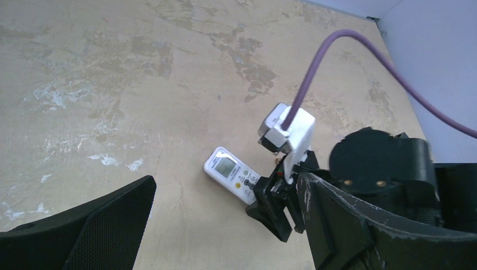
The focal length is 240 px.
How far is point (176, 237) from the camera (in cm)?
34.6
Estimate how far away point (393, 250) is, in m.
0.065
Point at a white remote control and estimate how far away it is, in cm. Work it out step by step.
Position in the image: (227, 170)
Edges: (225, 187), (244, 163)
Apparent span = sqrt((244 - 225)^2 + (187 - 163)^2) = 31 px
Real span ≈ 4.7 cm
Depth = focal length * real span / apparent span = 240 * 4.7 / 31 = 36.4 cm
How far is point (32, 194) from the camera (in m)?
0.297
